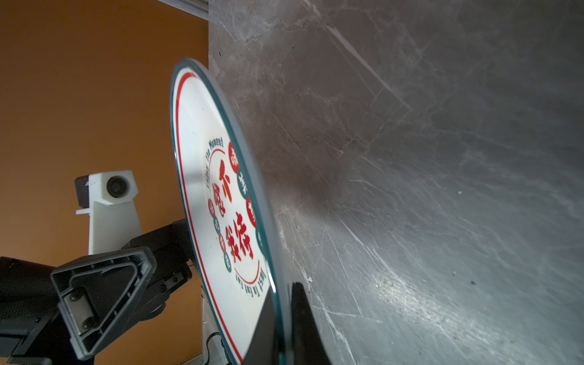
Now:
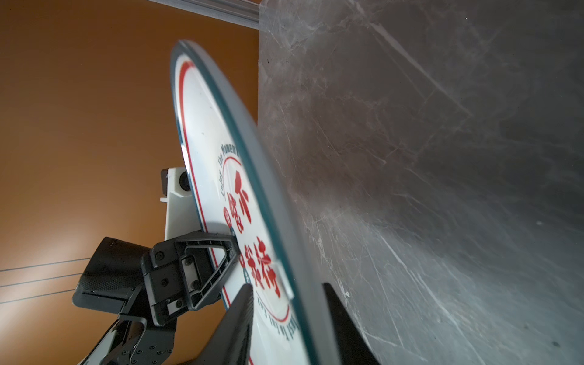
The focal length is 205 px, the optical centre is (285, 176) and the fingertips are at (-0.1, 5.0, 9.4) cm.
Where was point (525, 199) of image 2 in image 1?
[450, 175]
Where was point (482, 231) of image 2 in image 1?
[421, 204]
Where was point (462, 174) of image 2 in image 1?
[405, 159]
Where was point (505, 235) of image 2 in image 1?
[437, 205]
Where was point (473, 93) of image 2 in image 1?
[412, 91]
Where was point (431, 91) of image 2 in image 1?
[380, 89]
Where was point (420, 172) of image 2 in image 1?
[372, 159]
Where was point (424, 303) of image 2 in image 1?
[379, 272]
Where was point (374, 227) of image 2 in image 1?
[334, 212]
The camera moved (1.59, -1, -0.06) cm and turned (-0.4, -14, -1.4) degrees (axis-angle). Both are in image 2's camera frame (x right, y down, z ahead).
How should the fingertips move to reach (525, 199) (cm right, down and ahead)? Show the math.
Match in image 1: (450, 175)
Lens distortion: small
Without the rotation = (450, 175) rotated by (0.4, 14, 1.4) degrees = (555, 179)
Shift in x = 555 - 525 = 30 px
Pixels from centre = 555 - 285 = 270 px
Depth = (focal length * move right - pixels from centre * move ahead) / shift = (205 * 1.59 - 270 * (-0.06)) / 30 = (325.95 - (-16.2)) / 30 = 342.15 / 30 = 11.4 cm
Right of the camera = (x - centre x) * depth / focal length = (525 - 285) * 11.4 / 205 = 13.3 cm
Down from the camera = (y - centre y) * depth / focal length = (199 - 176) * 11.4 / 205 = 1.3 cm
From the fingertips = (right, down, depth) - fingertips = (13.3, 1.3, 11.4) - (-0.1, 5.0, 9.4) = (13.4, -3.7, 2.0) cm
Between the fingers? no
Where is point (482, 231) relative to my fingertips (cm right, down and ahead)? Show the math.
Match in image 1: (421, 204)
Lens distortion: small
Without the rotation = (421, 204) rotated by (0.4, 14, 1.4) degrees = (508, 214)
Shift in x = 508 - 482 = 26 px
Pixels from centre = 508 - 285 = 223 px
Depth = (focal length * move right - pixels from centre * move ahead) / shift = (205 * 1.59 - 223 * (-0.06)) / 26 = (325.95 - (-13.38)) / 26 = 339.33 / 26 = 13.1 cm
Right of the camera ~ 12.7 cm
Down from the camera ~ 3.3 cm
From the fingertips = (right, down, depth) - fingertips = (12.7, 3.3, 13.1) - (-0.1, 5.0, 9.4) = (12.8, -1.7, 3.7) cm
Between the fingers? no
